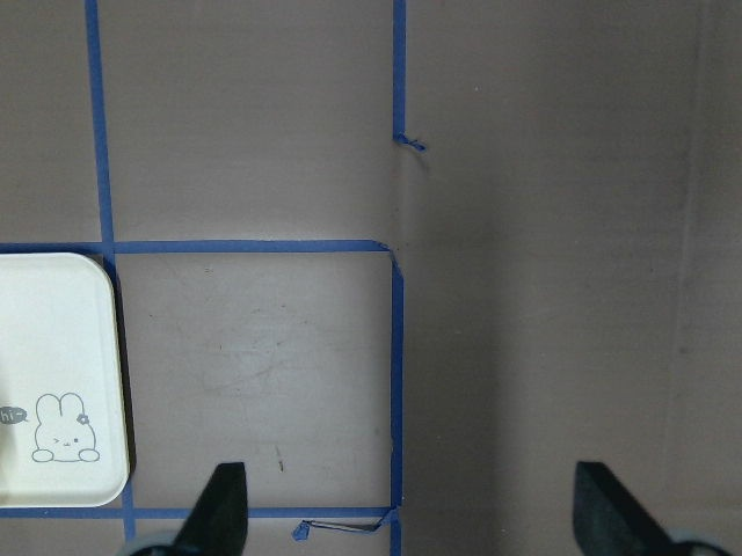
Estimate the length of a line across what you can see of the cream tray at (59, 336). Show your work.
Actual size ≈ 23.0 cm
Edge pixels: (64, 253), (64, 506)
Apparent size = 506 - 253 = 253 px
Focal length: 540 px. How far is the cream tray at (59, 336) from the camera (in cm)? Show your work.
Distance from the camera = focal length * actual size / apparent size = 540 * 23.0 / 253 = 49.1 cm
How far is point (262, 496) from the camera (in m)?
0.482
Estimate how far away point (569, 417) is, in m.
0.471
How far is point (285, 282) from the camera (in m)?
0.452
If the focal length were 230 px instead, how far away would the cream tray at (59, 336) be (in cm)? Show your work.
Distance from the camera = focal length * actual size / apparent size = 230 * 23.0 / 253 = 20.9 cm
